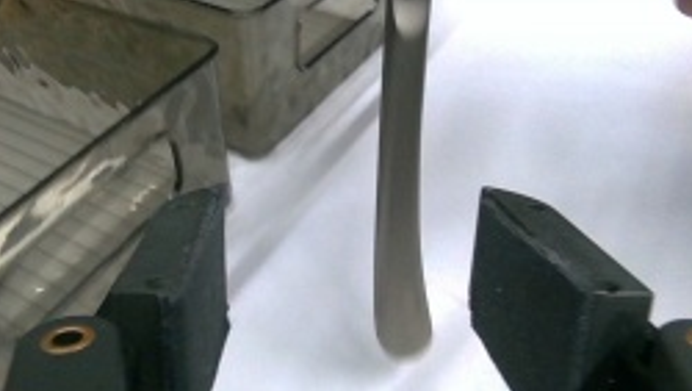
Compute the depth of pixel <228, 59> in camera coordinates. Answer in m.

about 0.253 meters

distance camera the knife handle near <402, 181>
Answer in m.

about 0.165 meters

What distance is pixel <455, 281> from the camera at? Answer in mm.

about 242 millimeters

